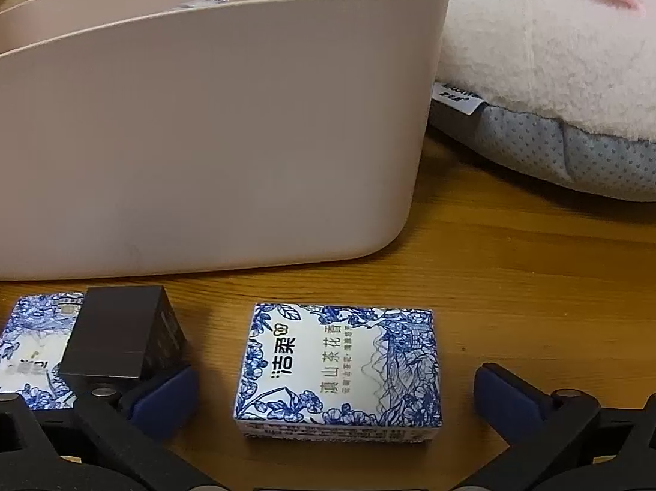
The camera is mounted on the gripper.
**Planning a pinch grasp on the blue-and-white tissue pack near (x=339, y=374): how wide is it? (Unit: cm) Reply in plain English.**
About 6.3 centimetres.

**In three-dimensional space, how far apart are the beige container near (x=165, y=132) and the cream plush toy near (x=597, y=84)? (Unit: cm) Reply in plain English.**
Close to 17.6 centimetres.

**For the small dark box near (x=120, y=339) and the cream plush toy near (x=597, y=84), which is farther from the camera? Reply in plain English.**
The cream plush toy is farther.

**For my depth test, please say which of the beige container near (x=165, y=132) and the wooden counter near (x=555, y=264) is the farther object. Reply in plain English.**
Probably the wooden counter.

